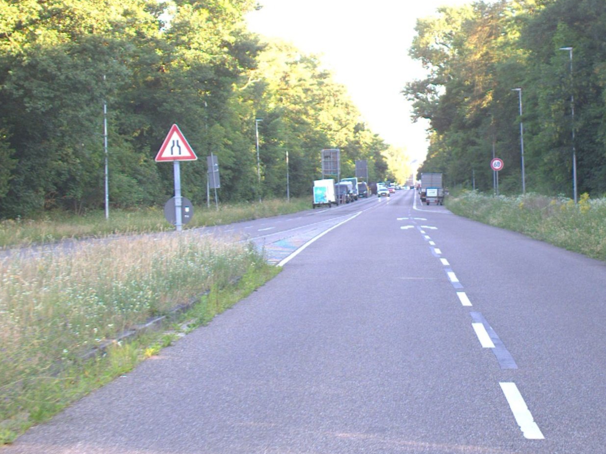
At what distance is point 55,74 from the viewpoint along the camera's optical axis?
75.1 meters

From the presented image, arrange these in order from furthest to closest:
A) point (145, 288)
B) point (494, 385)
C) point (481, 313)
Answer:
point (481, 313), point (145, 288), point (494, 385)

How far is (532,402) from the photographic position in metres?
12.2

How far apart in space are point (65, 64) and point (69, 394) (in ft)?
206

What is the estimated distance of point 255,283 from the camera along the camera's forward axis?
26.9 meters

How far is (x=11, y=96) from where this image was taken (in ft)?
253

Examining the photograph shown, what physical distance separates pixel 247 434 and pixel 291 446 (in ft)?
1.79

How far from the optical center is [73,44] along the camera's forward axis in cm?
7576

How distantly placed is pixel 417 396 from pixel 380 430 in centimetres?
191

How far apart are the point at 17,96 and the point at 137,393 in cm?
6666

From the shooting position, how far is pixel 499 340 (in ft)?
56.9

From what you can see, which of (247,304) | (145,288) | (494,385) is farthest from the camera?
(247,304)

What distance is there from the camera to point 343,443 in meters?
10.1

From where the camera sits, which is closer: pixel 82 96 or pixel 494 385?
pixel 494 385

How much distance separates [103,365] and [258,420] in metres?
2.68

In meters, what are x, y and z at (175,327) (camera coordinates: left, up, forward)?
(1.39, -1.09, 18.48)

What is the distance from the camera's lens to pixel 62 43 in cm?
7253

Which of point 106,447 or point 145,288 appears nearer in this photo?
point 106,447

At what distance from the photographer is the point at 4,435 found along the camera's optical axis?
9.97 metres

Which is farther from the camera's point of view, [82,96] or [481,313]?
[82,96]

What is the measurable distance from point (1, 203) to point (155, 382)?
66231mm

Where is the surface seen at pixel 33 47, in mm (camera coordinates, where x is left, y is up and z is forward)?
(11525, 7622, 72074)

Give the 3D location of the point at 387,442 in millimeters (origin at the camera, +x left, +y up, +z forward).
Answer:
(-505, -1291, 10165)
